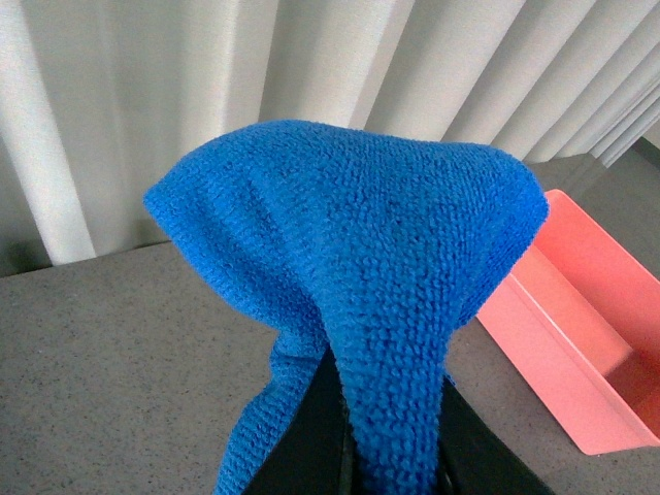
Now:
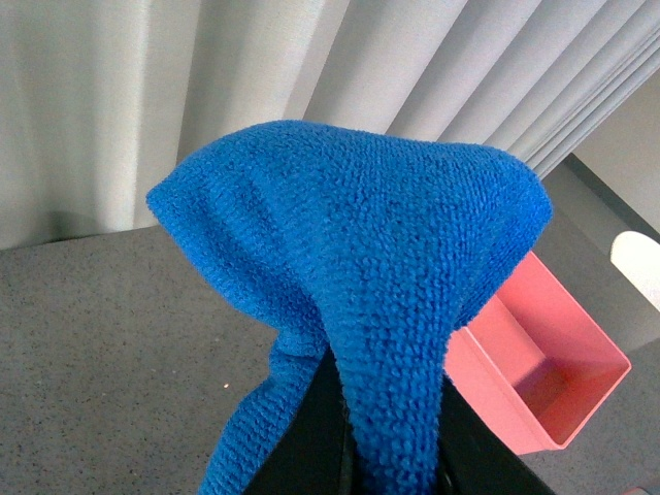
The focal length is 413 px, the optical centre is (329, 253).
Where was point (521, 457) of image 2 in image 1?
[616, 454]
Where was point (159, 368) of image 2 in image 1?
[248, 361]
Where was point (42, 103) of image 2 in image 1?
[139, 118]
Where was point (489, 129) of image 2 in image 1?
[557, 114]
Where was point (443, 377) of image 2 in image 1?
on the gripper
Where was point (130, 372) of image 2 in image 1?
[222, 365]
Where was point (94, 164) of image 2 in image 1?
hidden
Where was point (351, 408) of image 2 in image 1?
on the gripper
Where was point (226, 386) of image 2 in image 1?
hidden
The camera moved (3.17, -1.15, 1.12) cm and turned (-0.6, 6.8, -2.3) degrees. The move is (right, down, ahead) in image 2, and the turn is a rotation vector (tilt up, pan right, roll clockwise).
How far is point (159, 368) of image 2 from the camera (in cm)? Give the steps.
Match in image 1: (248, 361)
Lens distortion: small
Corrected for the turn = (248, 361) rotated by (0.6, -6.8, 2.3) degrees = (192, 355)
Parallax in x = 192 - 159 = 33 px
Pixels from centre = 192 - 329 = -137 px
Depth = (focal length * move right - pixels from centre * move ahead) / parallax = (413 * 3.17 - (-137) * 1.12) / 33 = (1309.21 - (-153.44)) / 33 = 1462.65 / 33 = 44.3 cm
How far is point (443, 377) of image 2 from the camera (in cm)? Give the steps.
Match in image 1: it moves with the camera, so can't triangulate
Estimated depth ≈ 7.5 cm
